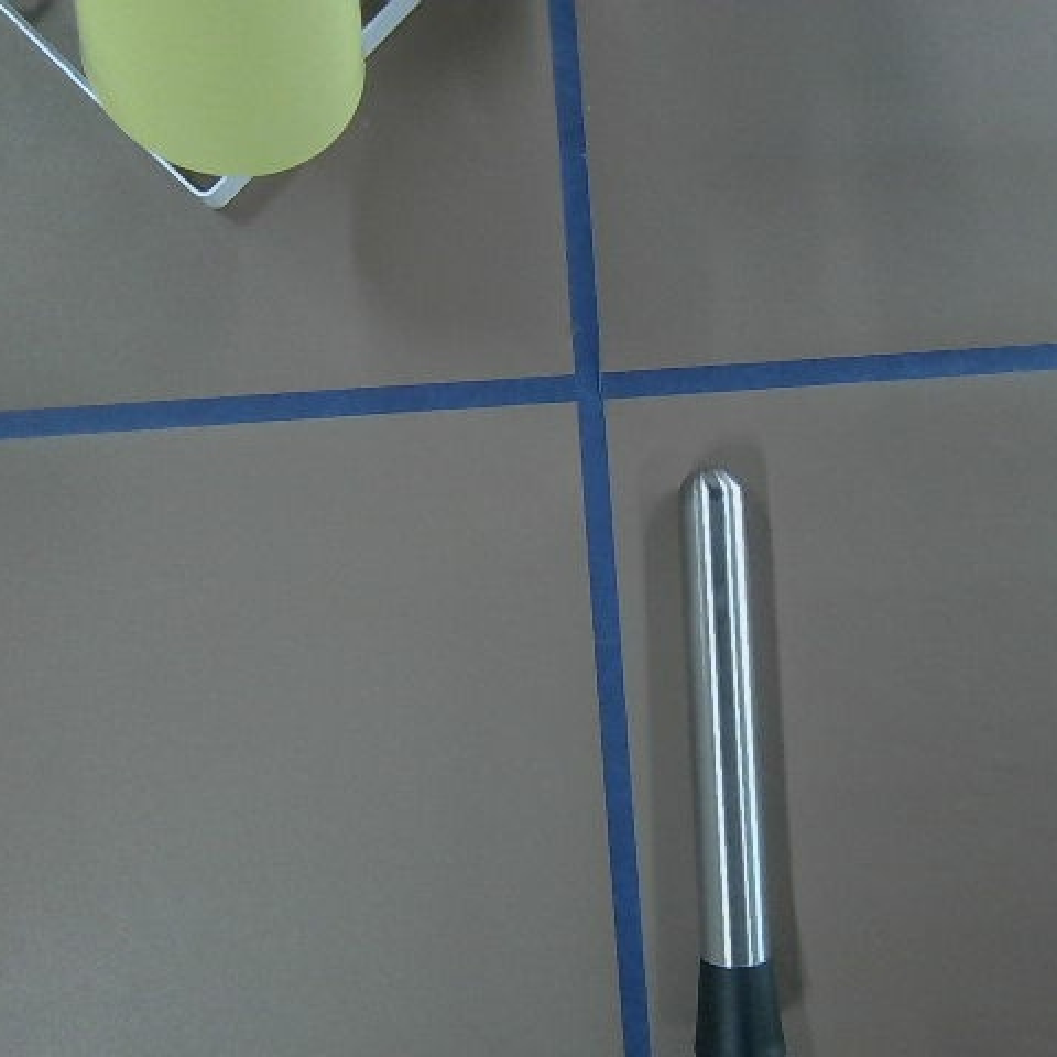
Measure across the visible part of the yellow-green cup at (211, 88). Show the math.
Actual size ≈ 7.1 cm
Edges: (95, 88), (362, 88)
Apparent size = 362 − 95 = 267 px
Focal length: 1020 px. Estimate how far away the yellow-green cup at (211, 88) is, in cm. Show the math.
Depth = focal length × actual size ÷ apparent size = 1020 × 7.1 ÷ 267 = 27.1 cm
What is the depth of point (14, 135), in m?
0.364
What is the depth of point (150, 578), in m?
0.368
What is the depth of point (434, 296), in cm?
37.2
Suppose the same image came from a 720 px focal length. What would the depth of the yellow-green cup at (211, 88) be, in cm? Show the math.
Depth = focal length × actual size ÷ apparent size = 720 × 7.1 ÷ 267 = 19.1 cm
